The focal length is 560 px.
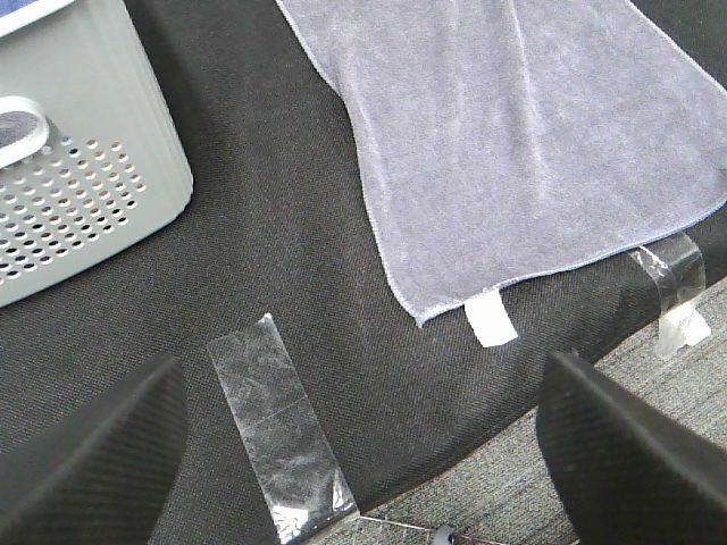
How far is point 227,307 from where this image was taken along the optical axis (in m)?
0.372

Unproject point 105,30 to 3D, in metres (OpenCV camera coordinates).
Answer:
(-0.125, -0.106, 0.277)

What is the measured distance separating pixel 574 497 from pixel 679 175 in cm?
37.7

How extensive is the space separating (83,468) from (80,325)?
1.068ft

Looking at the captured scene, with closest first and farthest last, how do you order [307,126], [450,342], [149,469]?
1. [149,469]
2. [450,342]
3. [307,126]

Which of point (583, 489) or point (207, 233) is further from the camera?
point (207, 233)

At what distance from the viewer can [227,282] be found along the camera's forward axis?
382mm

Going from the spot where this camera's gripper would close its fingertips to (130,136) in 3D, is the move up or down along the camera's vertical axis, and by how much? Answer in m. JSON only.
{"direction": "up", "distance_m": 0.096}

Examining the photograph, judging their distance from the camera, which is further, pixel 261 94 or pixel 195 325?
pixel 261 94

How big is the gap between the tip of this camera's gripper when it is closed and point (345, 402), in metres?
0.227

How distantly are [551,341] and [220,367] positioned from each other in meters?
0.209

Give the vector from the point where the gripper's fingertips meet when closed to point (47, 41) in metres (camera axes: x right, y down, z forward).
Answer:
(-0.142, -0.125, 0.135)

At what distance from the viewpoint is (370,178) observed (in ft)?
1.376

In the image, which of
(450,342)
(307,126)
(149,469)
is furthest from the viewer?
(307,126)

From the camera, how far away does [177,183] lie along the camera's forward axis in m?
0.386

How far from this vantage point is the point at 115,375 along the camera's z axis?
1.152ft

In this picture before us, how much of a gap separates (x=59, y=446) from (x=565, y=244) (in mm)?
359

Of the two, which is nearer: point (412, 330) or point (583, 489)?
point (583, 489)

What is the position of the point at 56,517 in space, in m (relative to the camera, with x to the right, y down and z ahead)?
(-0.039, 0.034, 0.071)

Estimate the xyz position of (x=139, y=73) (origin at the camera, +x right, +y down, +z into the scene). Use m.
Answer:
(-0.124, -0.097, 0.315)

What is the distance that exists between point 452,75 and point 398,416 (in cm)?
28.4

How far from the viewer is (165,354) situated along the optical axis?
1.167 feet

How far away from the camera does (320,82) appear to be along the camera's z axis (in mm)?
474

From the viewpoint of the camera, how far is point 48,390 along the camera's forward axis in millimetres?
347

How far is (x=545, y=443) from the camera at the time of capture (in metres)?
0.118

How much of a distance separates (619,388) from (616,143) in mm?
375

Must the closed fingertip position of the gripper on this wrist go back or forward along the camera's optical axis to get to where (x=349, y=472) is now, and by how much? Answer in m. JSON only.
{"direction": "forward", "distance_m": 0.198}
